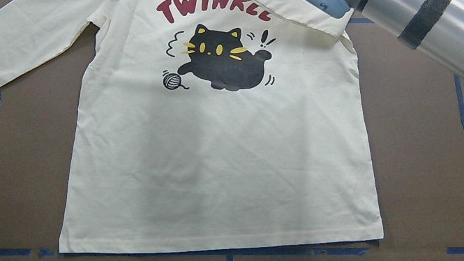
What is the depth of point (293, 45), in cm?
88.0
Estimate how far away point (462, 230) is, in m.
0.768
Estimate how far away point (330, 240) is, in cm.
76.2
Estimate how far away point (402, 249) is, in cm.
76.0
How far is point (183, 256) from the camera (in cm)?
75.5
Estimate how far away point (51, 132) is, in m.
0.821
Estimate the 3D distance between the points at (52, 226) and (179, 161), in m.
0.219
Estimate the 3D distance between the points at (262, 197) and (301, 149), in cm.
10.2
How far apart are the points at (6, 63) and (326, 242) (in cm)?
62.4
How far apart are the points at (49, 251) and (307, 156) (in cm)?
43.1
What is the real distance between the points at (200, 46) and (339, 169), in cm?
32.2
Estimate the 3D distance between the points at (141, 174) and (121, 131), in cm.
8.4
